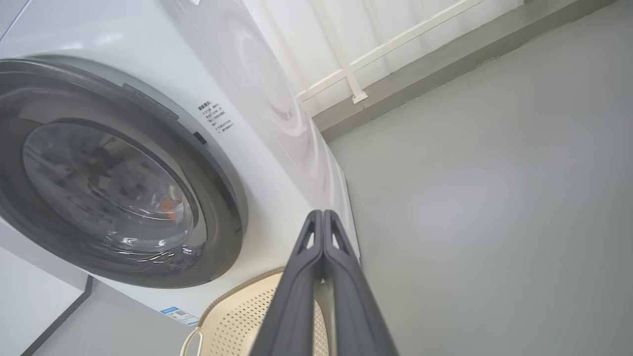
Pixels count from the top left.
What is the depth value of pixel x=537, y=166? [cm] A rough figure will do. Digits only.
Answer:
57
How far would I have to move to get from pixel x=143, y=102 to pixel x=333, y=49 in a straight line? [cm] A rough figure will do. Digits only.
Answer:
104
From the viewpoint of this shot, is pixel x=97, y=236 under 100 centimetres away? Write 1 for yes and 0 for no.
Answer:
1
